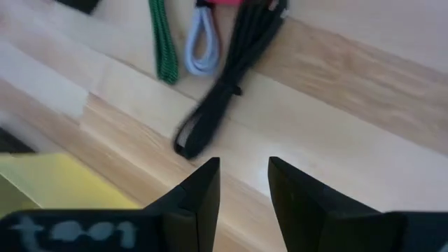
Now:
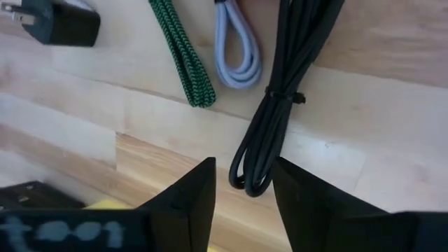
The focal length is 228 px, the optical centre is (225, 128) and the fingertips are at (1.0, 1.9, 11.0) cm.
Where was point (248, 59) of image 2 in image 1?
[209, 54]
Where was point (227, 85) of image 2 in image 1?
[189, 70]
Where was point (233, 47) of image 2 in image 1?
[201, 43]
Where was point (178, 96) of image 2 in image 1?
[150, 73]
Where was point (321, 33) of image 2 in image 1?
[260, 46]
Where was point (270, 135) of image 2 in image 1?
[209, 115]
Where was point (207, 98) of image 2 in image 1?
[171, 76]
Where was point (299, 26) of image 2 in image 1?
[245, 37]
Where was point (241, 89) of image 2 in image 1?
[199, 76]
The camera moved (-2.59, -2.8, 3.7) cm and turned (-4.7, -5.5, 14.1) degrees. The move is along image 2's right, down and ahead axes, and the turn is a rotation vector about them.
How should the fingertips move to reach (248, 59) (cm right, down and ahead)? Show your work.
In image 1: (209, 54)
Lens distortion: small
Corrected for the turn = (209, 54) rotated by (4.7, 5.5, -14.1) degrees = (210, 37)
Parallax in x = 210 - 248 = -38 px
Pixels from centre = 210 - 225 = -15 px
Depth = (focal length * move right - pixels from centre * move ahead) / parallax = (228 * (-2.59) - (-15) * 3.7) / (-38) = (-590.52 - (-55.5)) / (-38) = -535.02 / (-38) = 14.1 cm
Right of the camera = (x - centre x) * depth / focal length = (248 - 225) * 14.1 / 228 = 1.4 cm
Down from the camera = (y - centre y) * depth / focal length = (59 - 128) * 14.1 / 228 = -4.3 cm
From the fingertips = (right, down, depth) - fingertips = (1.4, -4.3, 14.1) - (1.0, 1.9, 11.0) = (0.4, -6.2, 3.1) cm
Is that point where the fingertips would close? no
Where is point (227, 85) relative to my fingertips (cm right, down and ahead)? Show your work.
In image 1: (189, 70)
Lens distortion: small
Corrected for the turn = (189, 70) rotated by (4.7, 5.5, -14.1) degrees = (195, 59)
Parallax in x = 195 - 227 = -32 px
Pixels from centre = 195 - 225 = -30 px
Depth = (focal length * move right - pixels from centre * move ahead) / parallax = (228 * (-2.59) - (-30) * 3.7) / (-32) = (-590.52 - (-111)) / (-32) = -479.52 / (-32) = 15.0 cm
Right of the camera = (x - centre x) * depth / focal length = (227 - 225) * 15.0 / 228 = 0.1 cm
Down from the camera = (y - centre y) * depth / focal length = (85 - 128) * 15.0 / 228 = -2.8 cm
From the fingertips = (right, down, depth) - fingertips = (0.1, -2.8, 15.0) - (1.0, 1.9, 11.0) = (-0.9, -4.7, 4.0) cm
Is that point where the fingertips would close? no
